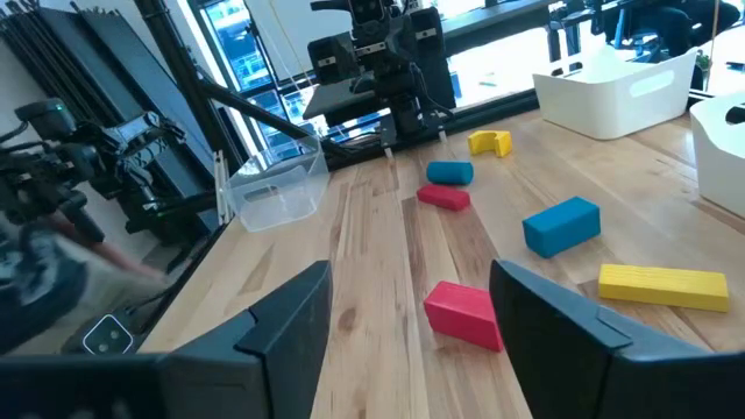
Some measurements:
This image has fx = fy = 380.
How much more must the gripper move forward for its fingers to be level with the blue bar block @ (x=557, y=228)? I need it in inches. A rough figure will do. 8 inches
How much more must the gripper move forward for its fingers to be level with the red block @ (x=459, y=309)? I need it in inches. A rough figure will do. 6 inches
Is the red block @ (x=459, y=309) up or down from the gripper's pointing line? Down
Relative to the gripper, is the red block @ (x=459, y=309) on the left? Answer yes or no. No
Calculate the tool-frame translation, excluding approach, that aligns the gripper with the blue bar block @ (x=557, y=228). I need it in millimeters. 144 millimeters right / 75 millimeters down
